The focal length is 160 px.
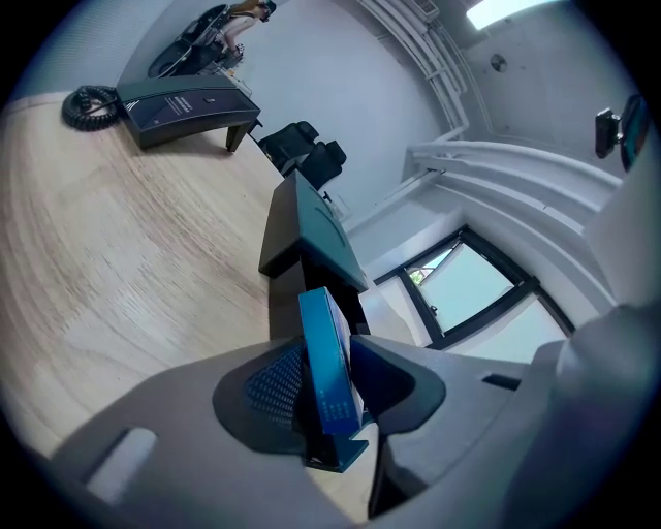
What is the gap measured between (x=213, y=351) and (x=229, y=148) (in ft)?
1.114

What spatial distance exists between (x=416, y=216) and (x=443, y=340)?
1334 mm

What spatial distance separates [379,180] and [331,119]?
1.121 meters

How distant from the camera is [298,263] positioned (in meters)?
0.151

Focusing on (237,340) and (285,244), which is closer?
(237,340)

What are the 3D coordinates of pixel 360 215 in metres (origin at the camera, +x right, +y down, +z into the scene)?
(0.432, -0.642, 2.082)

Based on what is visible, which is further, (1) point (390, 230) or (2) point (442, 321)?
(1) point (390, 230)

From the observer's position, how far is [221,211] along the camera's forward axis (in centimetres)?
16.0

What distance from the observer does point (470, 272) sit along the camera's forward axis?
4.208ft

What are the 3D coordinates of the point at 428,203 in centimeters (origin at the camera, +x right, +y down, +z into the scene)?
(120.7, -72.2, 166.4)

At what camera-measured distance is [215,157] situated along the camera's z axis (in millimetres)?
195

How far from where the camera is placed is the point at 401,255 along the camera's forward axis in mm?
1593

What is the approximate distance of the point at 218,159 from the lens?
19.9 centimetres

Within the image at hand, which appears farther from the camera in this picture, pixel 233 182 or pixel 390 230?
pixel 390 230

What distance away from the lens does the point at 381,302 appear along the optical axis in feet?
2.046

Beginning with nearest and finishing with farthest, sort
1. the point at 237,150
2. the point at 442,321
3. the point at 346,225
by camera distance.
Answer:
the point at 237,150 < the point at 442,321 < the point at 346,225

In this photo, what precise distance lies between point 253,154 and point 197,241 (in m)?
0.347

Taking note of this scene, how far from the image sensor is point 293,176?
0.273 metres

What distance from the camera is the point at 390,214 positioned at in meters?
2.031

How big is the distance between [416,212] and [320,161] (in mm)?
1388

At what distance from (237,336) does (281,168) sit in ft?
6.259

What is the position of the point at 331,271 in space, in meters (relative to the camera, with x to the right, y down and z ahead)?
(0.002, 0.011, 0.188)

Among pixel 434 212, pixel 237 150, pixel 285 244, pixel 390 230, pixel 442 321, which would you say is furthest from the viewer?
pixel 390 230
